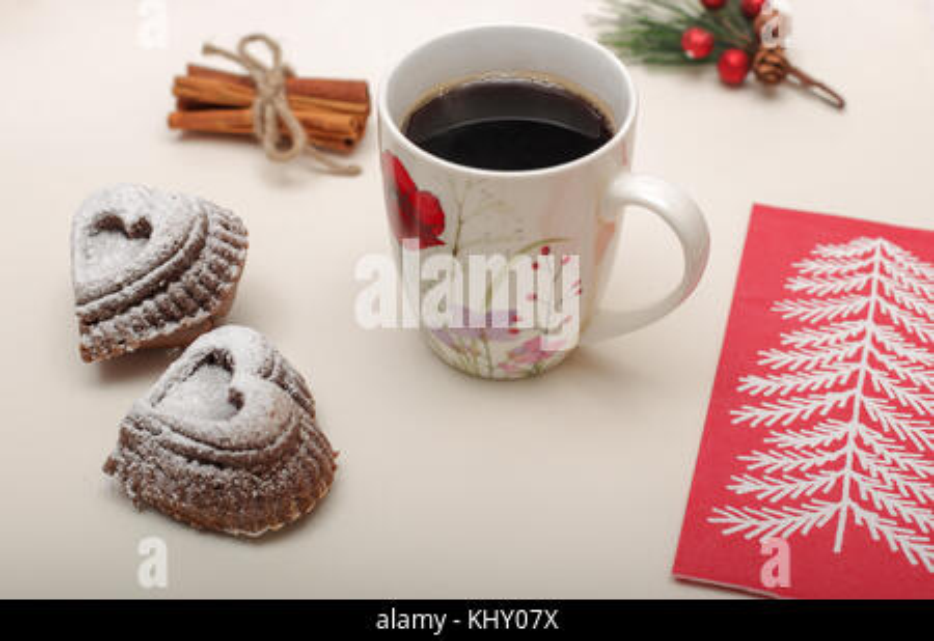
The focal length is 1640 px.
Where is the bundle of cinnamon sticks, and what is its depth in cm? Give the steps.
Location: (306, 100)
Opposite edges: (173, 94), (368, 115)
Apparent span = sqrt((368 - 173)**2 + (115 - 94)**2) = 196 px
Physical span ~ 7.6 cm
Depth = focal length * physical span / apparent span = 1640 * 7.6 / 196 = 63.6 cm
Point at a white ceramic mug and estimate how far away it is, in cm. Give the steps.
Location: (528, 196)
Opposite edges: (457, 34), (586, 341)
Apparent span = sqrt((586 - 457)**2 + (341 - 34)**2) = 333 px
Physical span ~ 10.5 cm
Depth = focal length * physical span / apparent span = 1640 * 10.5 / 333 = 51.7 cm
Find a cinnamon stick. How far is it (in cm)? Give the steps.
Location: (248, 94)
Opposite edges: (173, 90), (368, 110)
Apparent span = sqrt((368 - 173)**2 + (110 - 90)**2) = 196 px
Physical span ~ 7.6 cm
Depth = focal length * physical span / apparent span = 1640 * 7.6 / 196 = 63.6 cm
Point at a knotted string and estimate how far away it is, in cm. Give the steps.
Location: (275, 104)
Opposite edges: (237, 44), (341, 175)
Apparent span = sqrt((341 - 237)**2 + (175 - 44)**2) = 167 px
Physical span ~ 6.4 cm
Depth = focal length * physical span / apparent span = 1640 * 6.4 / 167 = 62.9 cm
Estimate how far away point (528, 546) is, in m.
0.524
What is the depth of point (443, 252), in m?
0.523
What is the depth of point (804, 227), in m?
0.602
